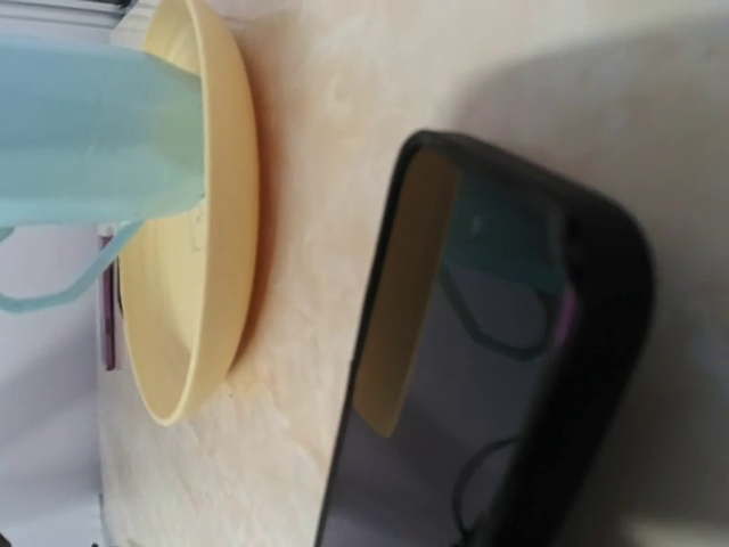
Comparing the spot at pixel (394, 262) and the spot at pixel (684, 67), the smaller distance from the camera belongs to the spot at pixel (684, 67).
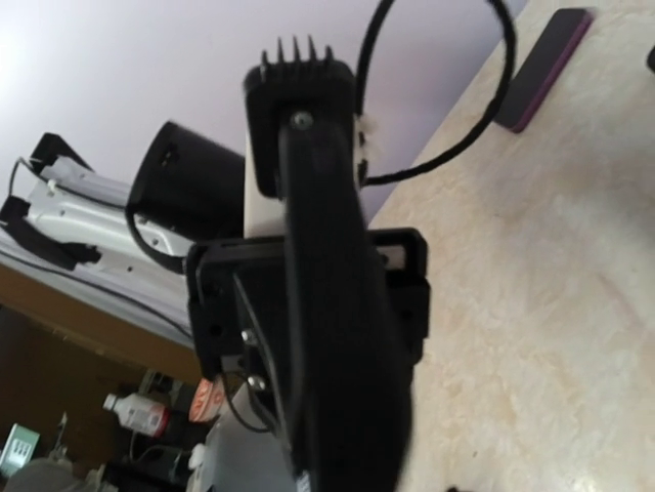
Comparing the spot at pixel (140, 463) and the spot at pixel (618, 385), the smaller distance from the camera belongs to the spot at pixel (618, 385).
